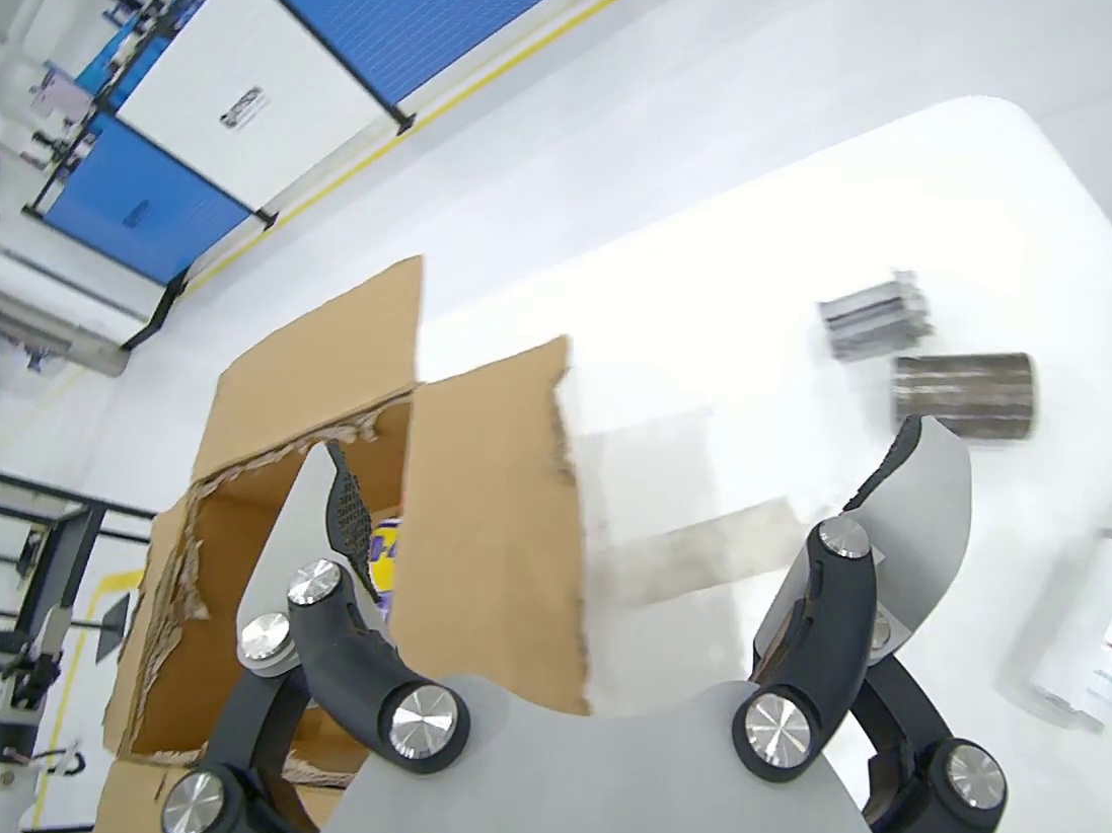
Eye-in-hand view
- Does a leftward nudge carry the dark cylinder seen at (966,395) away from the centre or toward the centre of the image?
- Toward the centre.
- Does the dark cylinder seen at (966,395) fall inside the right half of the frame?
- Yes.
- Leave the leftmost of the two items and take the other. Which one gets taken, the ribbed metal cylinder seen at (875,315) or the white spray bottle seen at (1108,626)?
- The white spray bottle.
